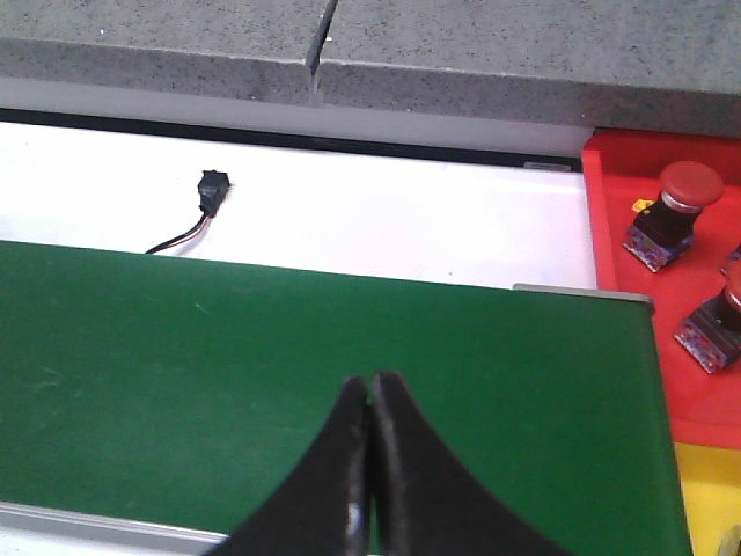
how far sideways is the red tray at pixel column 604, row 232 from the tool tip
a) right by 16 cm
b) left by 16 cm
Answer: a)
Does the end effector need a leftward or rightward shift to align with the red button at pixel column 676, row 200?
a) right
b) left
Answer: a)
What is the remaining forward travel for the fingers to reach the green belt at pixel column 232, row 372?
a) 9 cm
b) 17 cm
c) 5 cm
Answer: b)
whats the distance gripper tips -> the yellow tray at pixel column 708, row 499
a) 14 cm
b) 30 cm
Answer: b)
